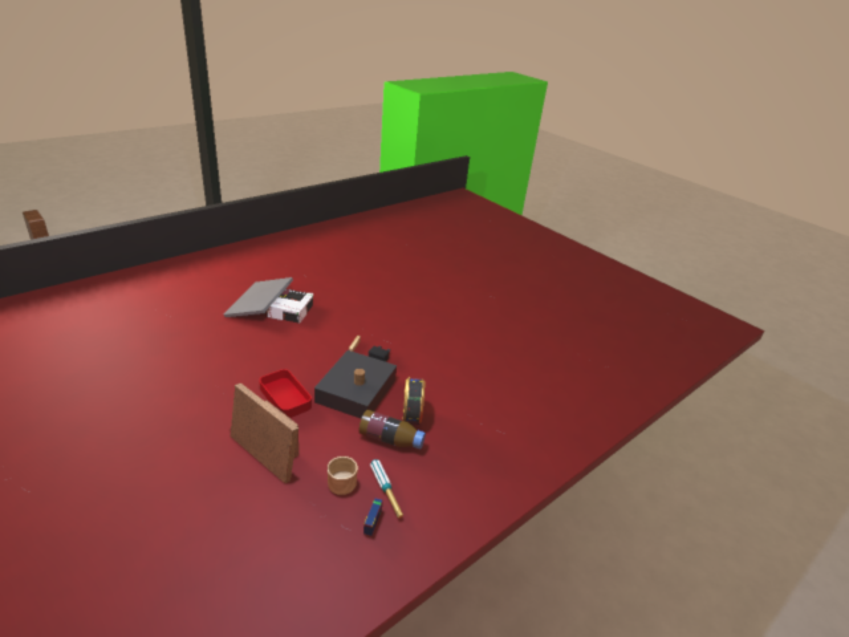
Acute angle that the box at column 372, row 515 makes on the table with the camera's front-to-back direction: 11°
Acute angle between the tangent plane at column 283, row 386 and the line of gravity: 89°
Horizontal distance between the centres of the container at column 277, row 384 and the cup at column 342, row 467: 0.242 meters
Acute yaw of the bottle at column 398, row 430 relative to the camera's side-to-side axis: 19°
